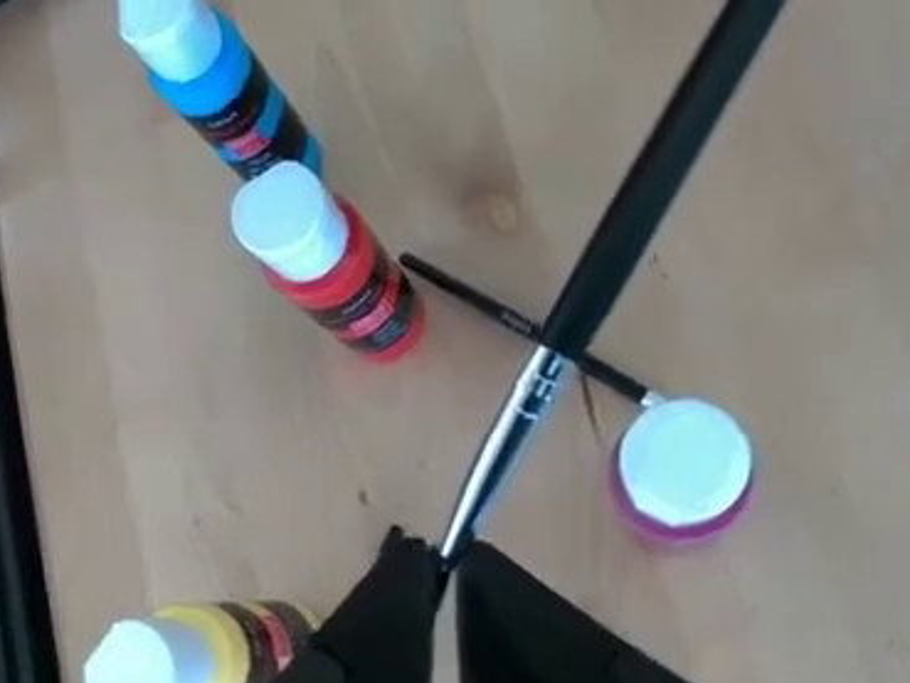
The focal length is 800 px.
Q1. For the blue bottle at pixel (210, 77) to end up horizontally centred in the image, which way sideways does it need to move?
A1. right

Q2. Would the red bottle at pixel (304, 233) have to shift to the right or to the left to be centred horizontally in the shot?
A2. right

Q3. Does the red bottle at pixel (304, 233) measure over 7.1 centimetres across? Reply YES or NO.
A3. NO

